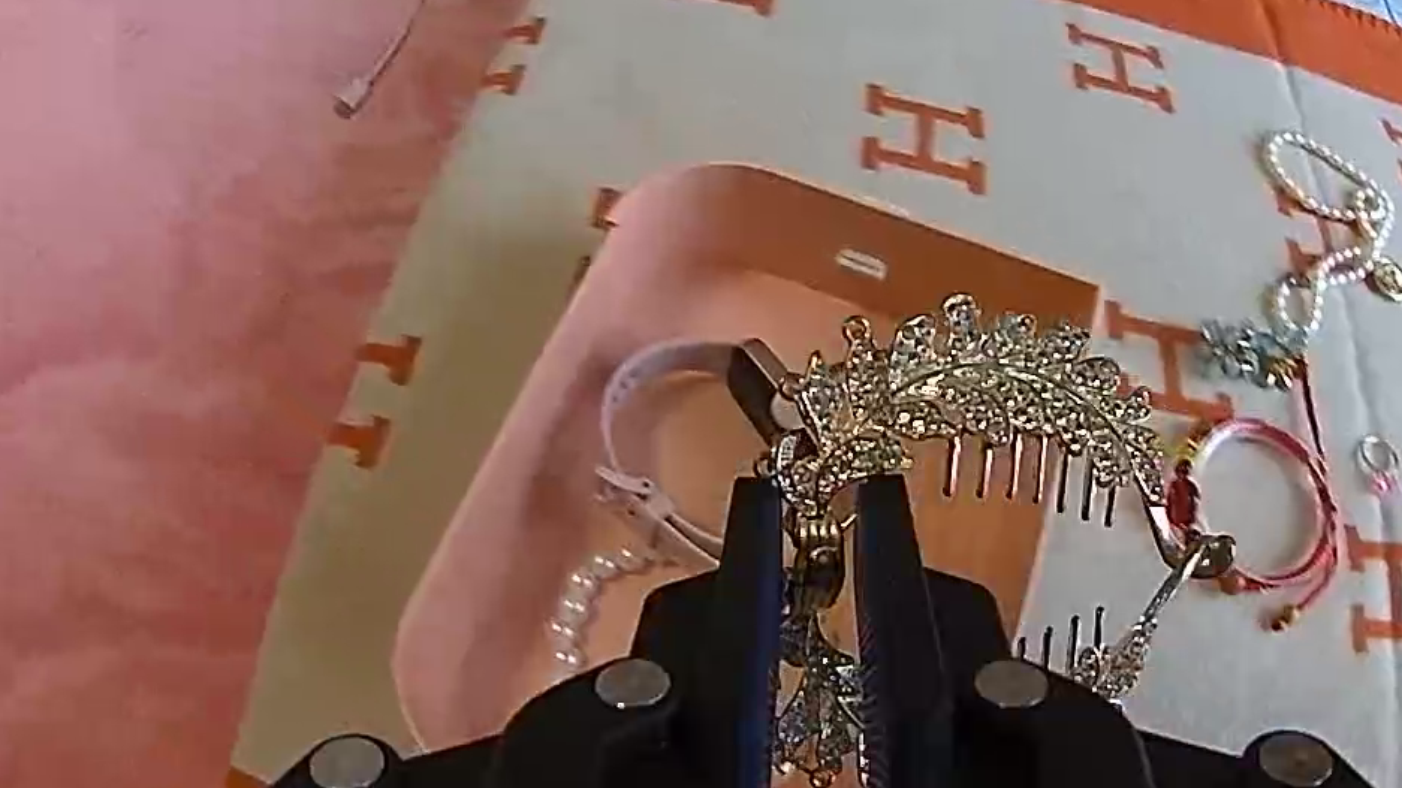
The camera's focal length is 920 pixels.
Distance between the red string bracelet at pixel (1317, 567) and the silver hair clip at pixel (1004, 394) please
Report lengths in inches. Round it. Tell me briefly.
Approximately 8 inches.
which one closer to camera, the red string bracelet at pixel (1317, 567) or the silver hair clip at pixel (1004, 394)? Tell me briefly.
Closer: the silver hair clip
